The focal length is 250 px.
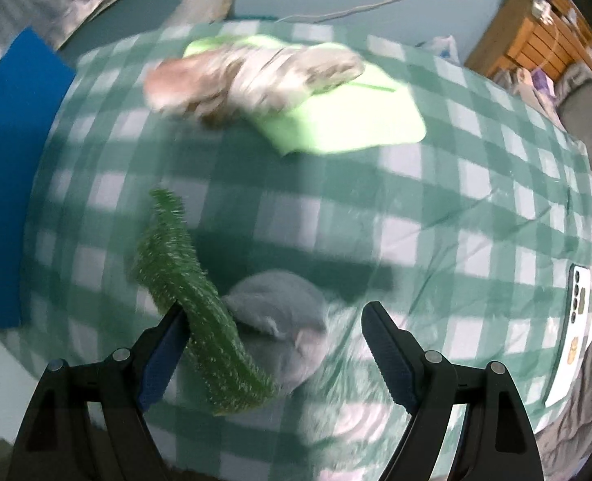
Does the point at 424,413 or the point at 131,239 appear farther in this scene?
the point at 131,239

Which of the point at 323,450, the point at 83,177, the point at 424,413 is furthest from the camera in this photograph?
the point at 83,177

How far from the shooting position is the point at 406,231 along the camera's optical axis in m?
0.146

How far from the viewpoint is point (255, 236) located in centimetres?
14.4

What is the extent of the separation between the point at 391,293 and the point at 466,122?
0.519 feet

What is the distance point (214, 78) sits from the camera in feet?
0.404

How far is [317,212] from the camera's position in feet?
0.481

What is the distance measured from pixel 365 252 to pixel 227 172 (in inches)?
3.81

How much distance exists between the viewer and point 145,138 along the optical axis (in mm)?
152

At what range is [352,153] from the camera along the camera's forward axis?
0.152 meters

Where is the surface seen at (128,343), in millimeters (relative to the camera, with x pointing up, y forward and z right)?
(-70, 131, -111)

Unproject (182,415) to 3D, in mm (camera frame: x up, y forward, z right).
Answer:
(-118, 126, -73)

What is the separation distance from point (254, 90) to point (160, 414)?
0.708 ft

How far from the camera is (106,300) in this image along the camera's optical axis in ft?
0.443

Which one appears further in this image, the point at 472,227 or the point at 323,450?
the point at 472,227

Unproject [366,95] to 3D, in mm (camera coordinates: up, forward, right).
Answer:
(106, 158, 54)

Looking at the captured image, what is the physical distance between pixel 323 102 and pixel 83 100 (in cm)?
24.2

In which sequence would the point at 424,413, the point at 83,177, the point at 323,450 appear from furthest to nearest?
the point at 83,177 > the point at 323,450 > the point at 424,413

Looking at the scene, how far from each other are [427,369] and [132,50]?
1.107 ft

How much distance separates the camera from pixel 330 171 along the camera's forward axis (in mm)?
150

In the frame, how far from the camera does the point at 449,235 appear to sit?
146mm

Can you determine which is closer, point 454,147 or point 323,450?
point 323,450

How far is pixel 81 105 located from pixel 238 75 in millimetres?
195
